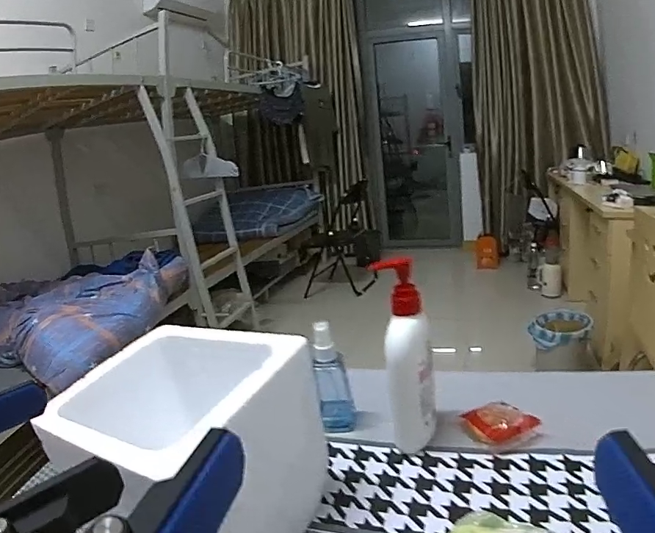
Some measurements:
Input: Between the checked mat at (403, 476) and the surface at (523, 120), which is further from where the shot was taken? Format: JSON
Output: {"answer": "surface at (523, 120)"}
Input: Please compare the surface at (564, 65) and the surface at (300, 157) and say which is nearer to the camera. Format: JSON
Output: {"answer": "surface at (564, 65)"}
Input: In terms of depth, which comes first from the camera: the surface at (89, 179) or the surface at (56, 317)? Format: JSON
Output: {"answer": "surface at (56, 317)"}
Input: what depth is the surface at (462, 145) at
I need it in feet. Format: JSON
Output: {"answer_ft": 12.1}
